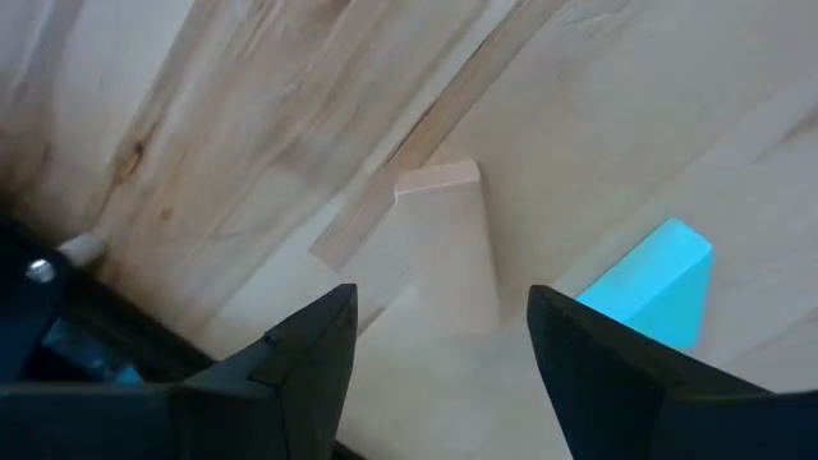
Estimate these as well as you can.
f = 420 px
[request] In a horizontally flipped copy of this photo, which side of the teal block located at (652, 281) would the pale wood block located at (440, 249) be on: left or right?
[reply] right
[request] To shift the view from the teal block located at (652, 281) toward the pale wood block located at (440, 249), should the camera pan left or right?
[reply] left
